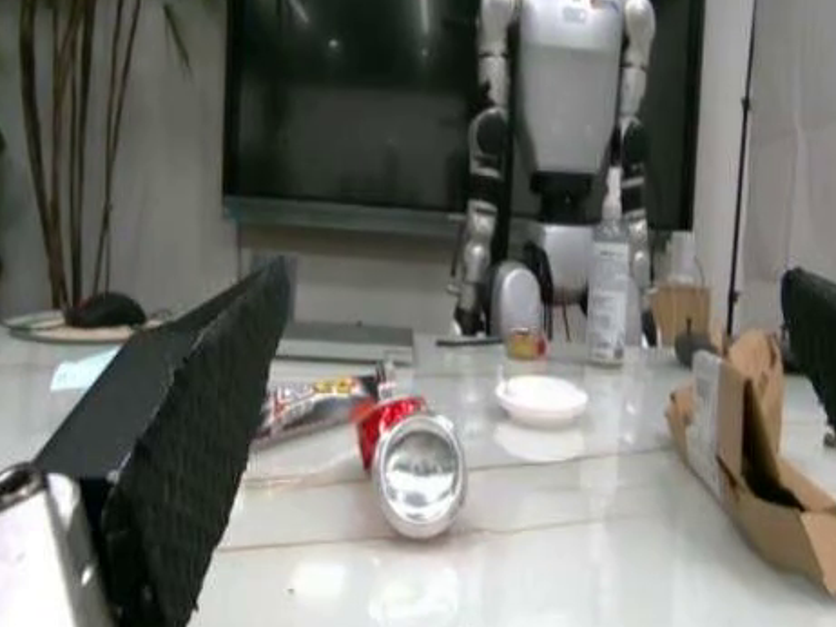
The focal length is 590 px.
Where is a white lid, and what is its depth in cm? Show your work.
Pixel: (543, 403)
Opposite edges: (497, 400), (586, 400)
Apparent span = 586 - 497 = 89 px
Physical span ≈ 8.7 cm
Depth = focal length · physical span / apparent span = 590 · 8.7 / 89 = 57.7 cm
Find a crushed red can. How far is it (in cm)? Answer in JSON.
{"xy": [416, 463], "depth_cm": 33.9}
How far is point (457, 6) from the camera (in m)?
2.437
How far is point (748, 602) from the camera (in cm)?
29.2
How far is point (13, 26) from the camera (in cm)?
235.5
